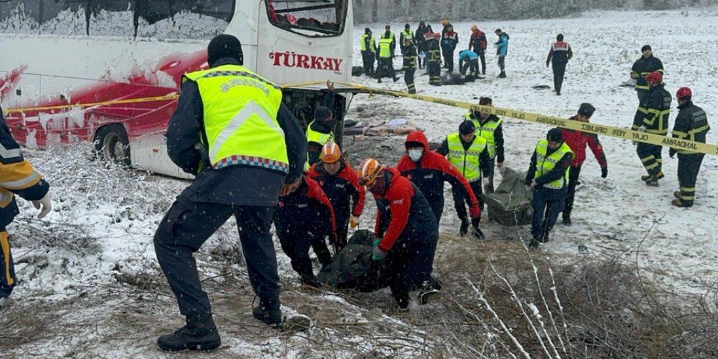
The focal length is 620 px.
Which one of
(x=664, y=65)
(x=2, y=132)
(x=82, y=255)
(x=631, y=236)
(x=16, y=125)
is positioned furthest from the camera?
(x=664, y=65)

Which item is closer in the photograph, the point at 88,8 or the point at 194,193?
the point at 194,193

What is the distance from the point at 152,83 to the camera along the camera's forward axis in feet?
28.3

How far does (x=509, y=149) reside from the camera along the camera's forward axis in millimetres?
11861

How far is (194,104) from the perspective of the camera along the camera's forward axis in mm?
3232

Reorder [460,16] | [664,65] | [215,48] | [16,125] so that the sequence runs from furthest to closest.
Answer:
[460,16] > [664,65] > [16,125] > [215,48]

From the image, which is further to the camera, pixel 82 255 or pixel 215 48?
pixel 82 255

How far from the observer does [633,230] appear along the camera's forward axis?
807 cm

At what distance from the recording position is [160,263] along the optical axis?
10.8ft

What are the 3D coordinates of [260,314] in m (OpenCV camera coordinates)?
(-0.59, 0.81, 3.72)

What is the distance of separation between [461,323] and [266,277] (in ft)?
4.89

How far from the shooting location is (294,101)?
940 centimetres

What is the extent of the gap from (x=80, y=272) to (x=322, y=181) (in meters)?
2.41

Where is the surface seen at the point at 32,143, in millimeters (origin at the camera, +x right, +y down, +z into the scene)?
(-5439, -594, 10355)

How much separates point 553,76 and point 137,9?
14.0 meters

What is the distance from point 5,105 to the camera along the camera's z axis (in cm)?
1071

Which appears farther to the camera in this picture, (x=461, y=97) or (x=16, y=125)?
(x=461, y=97)

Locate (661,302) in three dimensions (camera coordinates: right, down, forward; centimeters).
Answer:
(246, 100, 506)

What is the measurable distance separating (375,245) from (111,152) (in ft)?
18.8

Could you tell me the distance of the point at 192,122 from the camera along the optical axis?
3220mm

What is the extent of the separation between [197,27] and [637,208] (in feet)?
21.7

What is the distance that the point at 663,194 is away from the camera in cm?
947

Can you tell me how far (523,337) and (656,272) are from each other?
8.73 ft
